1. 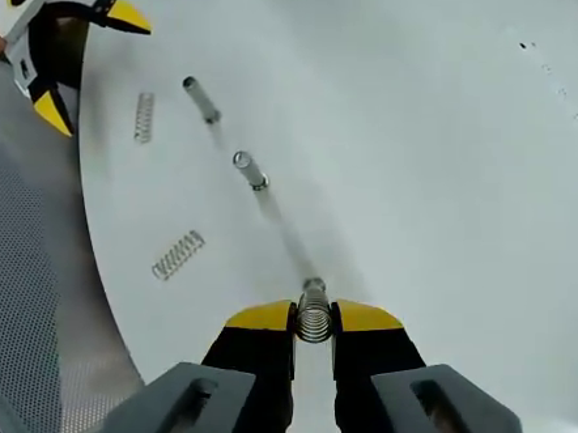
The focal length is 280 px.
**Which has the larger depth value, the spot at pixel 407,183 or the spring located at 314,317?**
The spot at pixel 407,183

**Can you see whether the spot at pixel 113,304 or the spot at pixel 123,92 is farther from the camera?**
The spot at pixel 123,92

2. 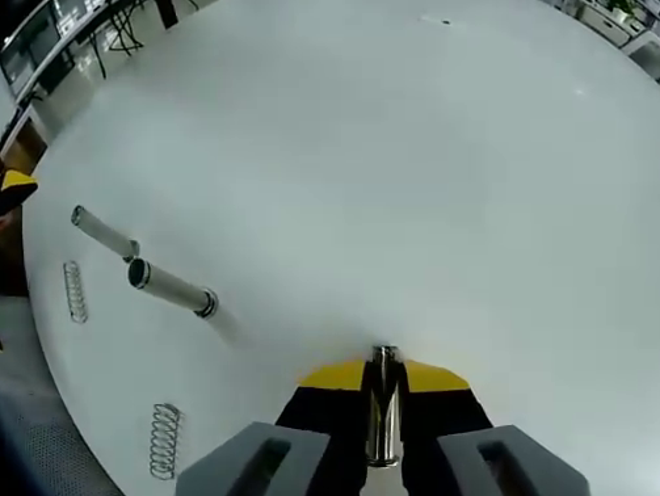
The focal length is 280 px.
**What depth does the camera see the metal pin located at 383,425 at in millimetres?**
107 mm

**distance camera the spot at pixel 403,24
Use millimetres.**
248 mm

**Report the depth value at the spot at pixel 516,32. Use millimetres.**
252 mm

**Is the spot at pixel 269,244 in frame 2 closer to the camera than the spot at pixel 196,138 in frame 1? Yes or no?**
Yes

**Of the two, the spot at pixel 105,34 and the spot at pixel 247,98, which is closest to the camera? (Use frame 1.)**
The spot at pixel 247,98

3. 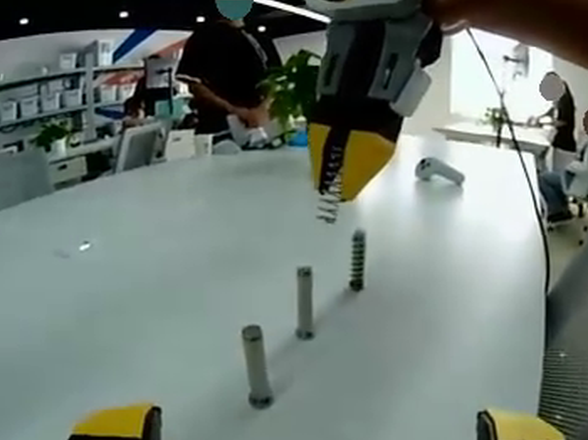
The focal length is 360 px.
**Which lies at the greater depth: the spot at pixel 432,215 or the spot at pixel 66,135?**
The spot at pixel 66,135

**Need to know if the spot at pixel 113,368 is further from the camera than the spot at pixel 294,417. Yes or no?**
Yes

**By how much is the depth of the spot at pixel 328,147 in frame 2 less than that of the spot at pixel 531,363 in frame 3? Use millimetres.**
45 mm

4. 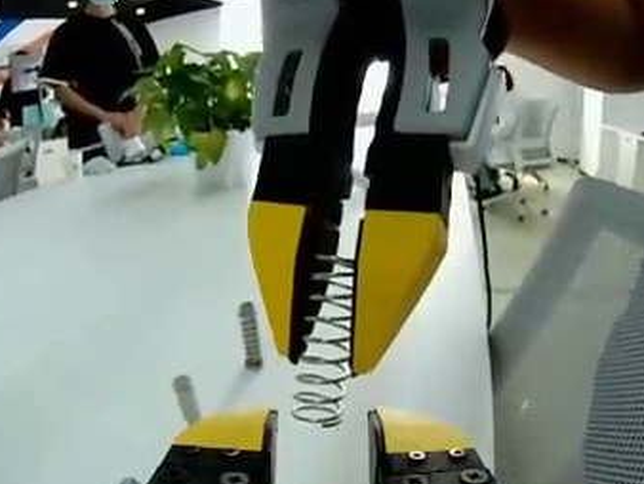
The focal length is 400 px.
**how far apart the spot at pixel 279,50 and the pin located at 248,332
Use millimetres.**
227 mm

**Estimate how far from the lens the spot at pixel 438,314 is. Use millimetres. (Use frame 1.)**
195 mm

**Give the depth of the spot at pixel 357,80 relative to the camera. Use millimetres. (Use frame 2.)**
200 mm

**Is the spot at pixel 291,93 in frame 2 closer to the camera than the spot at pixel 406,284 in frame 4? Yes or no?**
No

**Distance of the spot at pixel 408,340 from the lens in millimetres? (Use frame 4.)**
351 mm

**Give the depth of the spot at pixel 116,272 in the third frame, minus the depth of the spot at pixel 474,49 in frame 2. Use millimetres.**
185 mm

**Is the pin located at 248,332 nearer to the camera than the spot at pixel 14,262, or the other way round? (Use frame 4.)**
The pin located at 248,332

